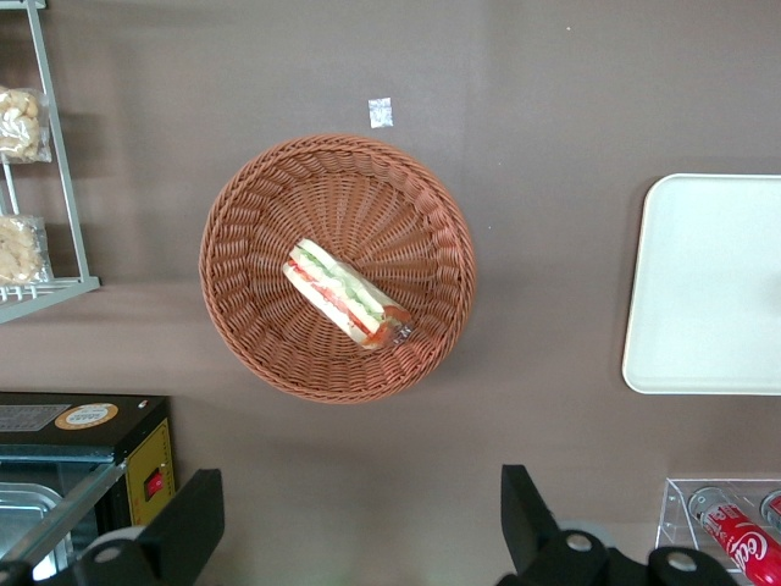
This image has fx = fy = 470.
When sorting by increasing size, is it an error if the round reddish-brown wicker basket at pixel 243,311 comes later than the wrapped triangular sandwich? no
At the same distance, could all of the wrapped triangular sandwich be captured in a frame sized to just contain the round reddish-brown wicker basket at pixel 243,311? yes
